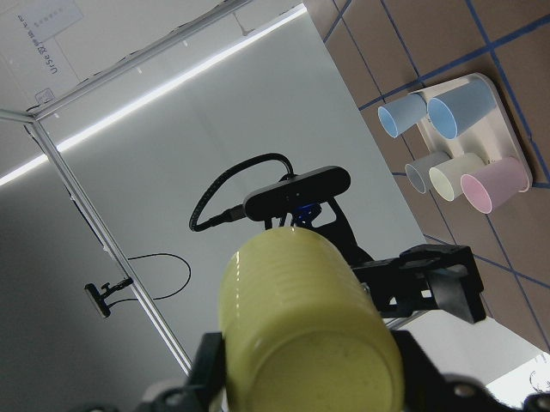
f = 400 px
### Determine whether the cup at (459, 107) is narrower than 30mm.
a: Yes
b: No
b

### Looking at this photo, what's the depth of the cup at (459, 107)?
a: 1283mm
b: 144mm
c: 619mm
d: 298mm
c

